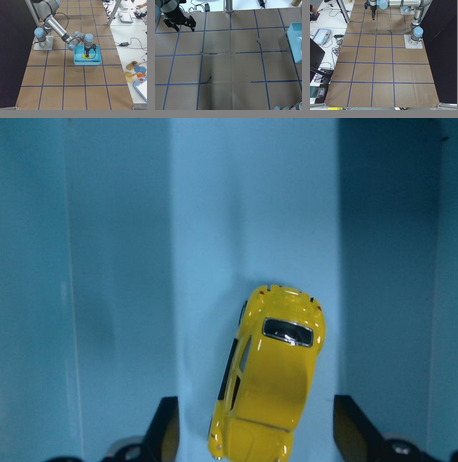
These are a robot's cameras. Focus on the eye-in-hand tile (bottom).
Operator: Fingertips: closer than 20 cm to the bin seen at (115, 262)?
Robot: yes
